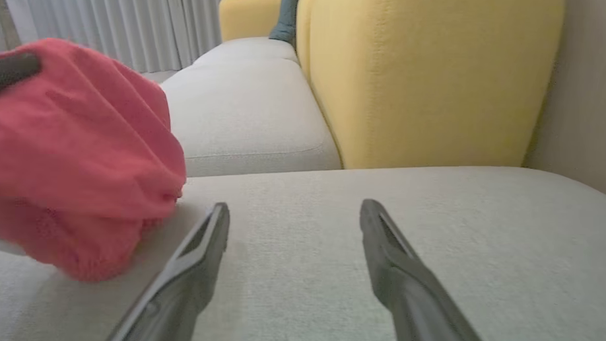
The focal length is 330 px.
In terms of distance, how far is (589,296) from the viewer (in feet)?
0.773

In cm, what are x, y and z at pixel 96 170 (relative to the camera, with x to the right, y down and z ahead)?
(-13.2, 0.0, 20.1)

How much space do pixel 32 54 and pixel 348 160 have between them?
1.712ft

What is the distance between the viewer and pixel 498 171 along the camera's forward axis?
0.453m

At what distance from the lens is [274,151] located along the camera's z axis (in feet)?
2.015

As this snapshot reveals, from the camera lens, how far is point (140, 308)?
66 millimetres

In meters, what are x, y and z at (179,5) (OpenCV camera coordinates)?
(-1.284, -1.716, 3.398)

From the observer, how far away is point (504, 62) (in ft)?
1.634

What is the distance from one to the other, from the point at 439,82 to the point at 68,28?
414.2 cm

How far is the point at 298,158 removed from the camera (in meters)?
0.616

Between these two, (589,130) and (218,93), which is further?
(218,93)

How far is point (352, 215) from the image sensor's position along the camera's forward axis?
1.079 ft

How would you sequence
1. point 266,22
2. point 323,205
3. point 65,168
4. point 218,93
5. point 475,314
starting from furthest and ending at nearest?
point 266,22 > point 218,93 > point 323,205 > point 475,314 > point 65,168

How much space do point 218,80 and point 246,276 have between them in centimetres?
87.6

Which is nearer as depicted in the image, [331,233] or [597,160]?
[331,233]

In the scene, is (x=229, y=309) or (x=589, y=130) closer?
(x=229, y=309)

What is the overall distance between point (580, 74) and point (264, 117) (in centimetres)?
54.2

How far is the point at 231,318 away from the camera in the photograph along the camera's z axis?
21.8 cm

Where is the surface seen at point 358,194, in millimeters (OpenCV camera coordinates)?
(63, 28, 370)

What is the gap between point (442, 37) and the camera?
0.481 m

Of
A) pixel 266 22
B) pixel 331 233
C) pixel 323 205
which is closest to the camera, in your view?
pixel 331 233

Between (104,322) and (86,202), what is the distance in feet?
0.289

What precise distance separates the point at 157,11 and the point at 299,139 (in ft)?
11.561
